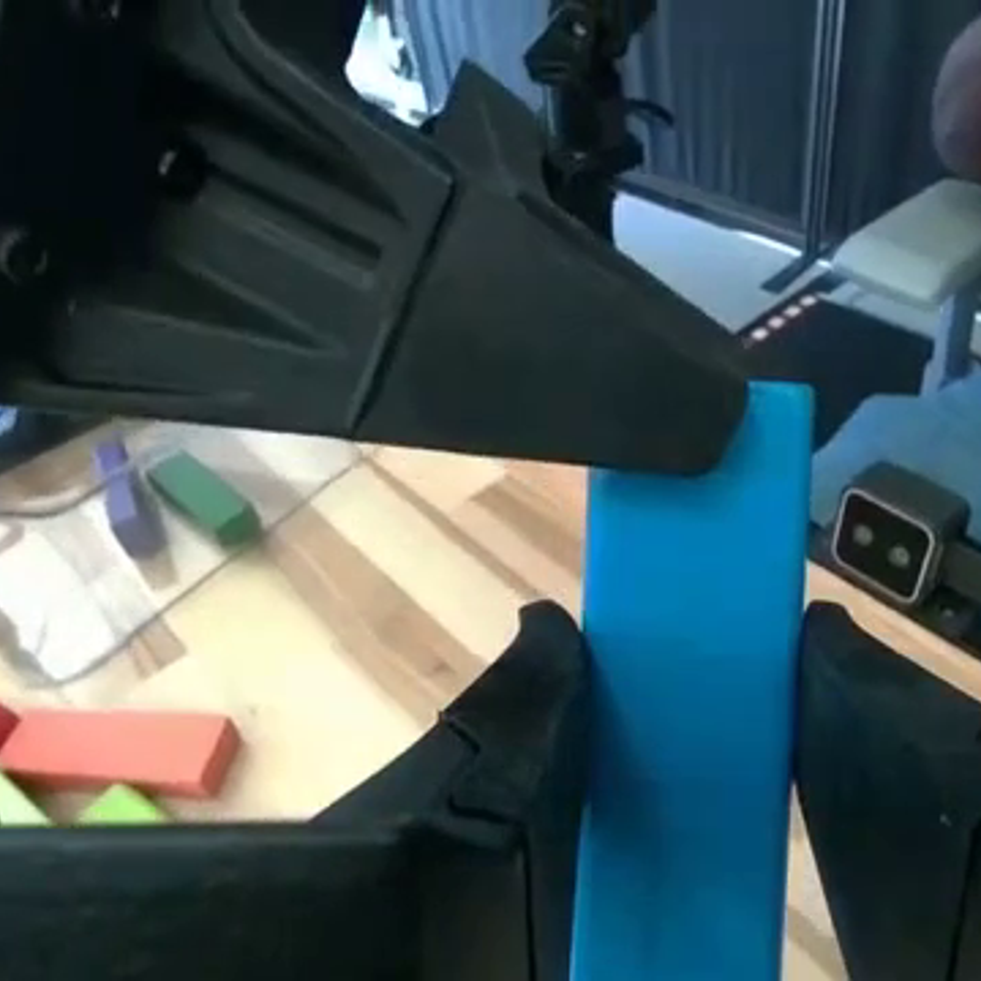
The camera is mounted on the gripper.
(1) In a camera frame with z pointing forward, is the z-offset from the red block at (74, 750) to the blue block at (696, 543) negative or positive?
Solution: negative
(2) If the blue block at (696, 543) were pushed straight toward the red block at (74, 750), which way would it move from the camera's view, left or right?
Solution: left
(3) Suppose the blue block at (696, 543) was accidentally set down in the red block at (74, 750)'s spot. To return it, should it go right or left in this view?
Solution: right
